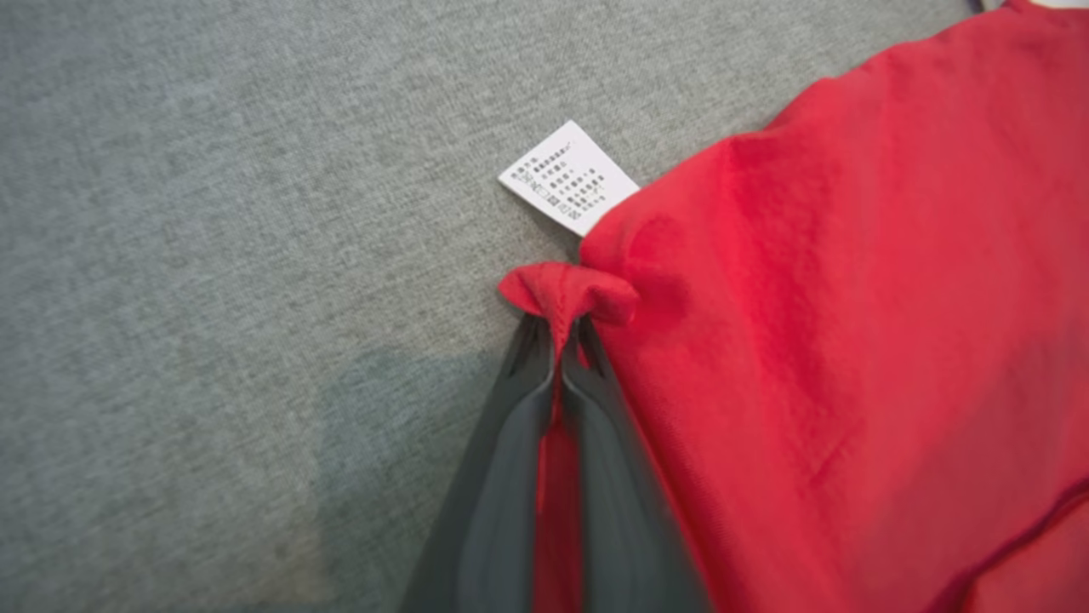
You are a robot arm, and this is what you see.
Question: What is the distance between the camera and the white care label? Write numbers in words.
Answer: ten centimetres

